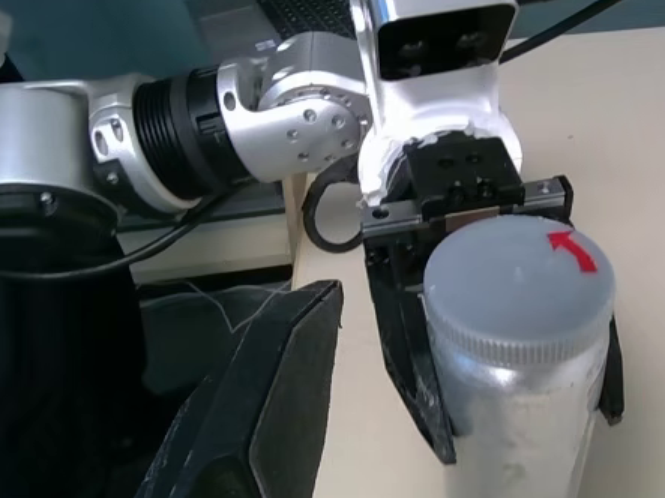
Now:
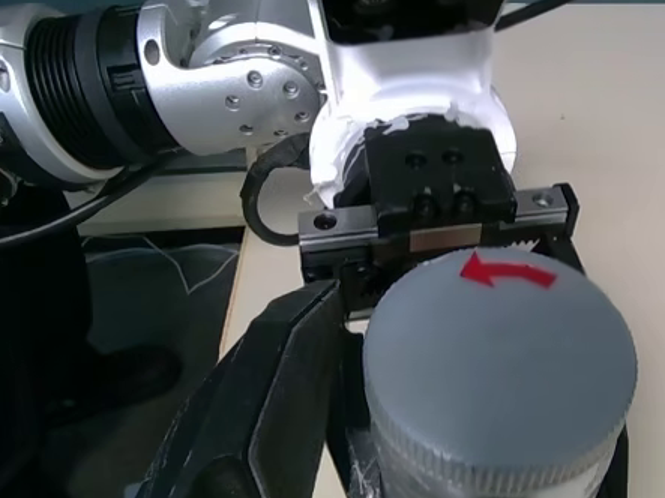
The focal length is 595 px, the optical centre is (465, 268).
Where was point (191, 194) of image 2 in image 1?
[236, 238]
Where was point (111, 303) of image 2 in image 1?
[162, 346]
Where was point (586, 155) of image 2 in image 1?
[594, 170]
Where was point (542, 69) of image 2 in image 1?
[549, 97]
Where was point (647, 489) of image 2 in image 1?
[664, 456]
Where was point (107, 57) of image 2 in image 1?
[195, 109]
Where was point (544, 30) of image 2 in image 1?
[549, 61]
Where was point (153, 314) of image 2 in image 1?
[201, 354]
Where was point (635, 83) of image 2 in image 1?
[636, 102]
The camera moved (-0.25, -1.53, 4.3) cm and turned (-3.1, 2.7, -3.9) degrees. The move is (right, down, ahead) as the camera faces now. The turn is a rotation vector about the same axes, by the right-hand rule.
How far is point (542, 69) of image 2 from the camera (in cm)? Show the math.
Same point in image 1: (549, 97)
Lens distortion: small
Without the rotation = (549, 97) rotated by (3.1, -2.7, 3.9) degrees = (534, 68)
Disparity in x = 534 - 542 = -8 px, too small to triangulate
Estimated depth ≈ 55.7 cm
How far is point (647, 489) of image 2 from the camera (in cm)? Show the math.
Same point in image 1: (664, 456)
Lens distortion: small
Without the rotation = (664, 456) rotated by (3.1, -2.7, 3.9) degrees = (619, 431)
Disparity in y = 431 - 489 = -58 px
Pixels from centre = 431 - 268 = 163 px
Depth = (focal length · move down - pixels from centre · move ahead) / disparity = (595 · (-1.53) - 163 · 4.3) / (-58) = (-910.35 - 700.9) / (-58) = -1611.25 / (-58) = 27.8 cm
